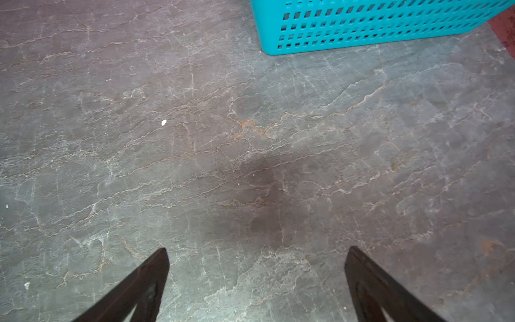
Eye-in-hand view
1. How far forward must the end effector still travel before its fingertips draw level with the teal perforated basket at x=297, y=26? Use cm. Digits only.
16.6
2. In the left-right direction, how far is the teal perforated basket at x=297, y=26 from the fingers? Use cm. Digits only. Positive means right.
4.4
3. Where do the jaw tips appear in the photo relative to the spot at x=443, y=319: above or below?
above
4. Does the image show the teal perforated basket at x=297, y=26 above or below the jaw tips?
above
